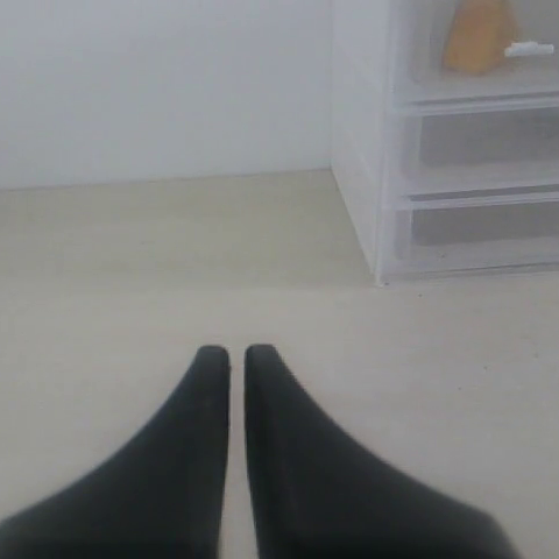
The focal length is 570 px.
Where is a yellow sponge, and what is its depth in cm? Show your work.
Position in the image: (480, 39)
Opposite edges: (450, 29), (510, 43)
Span in the image = √((510 − 450)² + (43 − 29)²) = 62 px
Actual span ≈ 4.5 cm
Depth = focal length × actual span / span in the image = 570 × 4.5 / 62 = 41.4 cm
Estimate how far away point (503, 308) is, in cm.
45.1
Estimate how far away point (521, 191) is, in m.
0.453
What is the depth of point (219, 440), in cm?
8.7
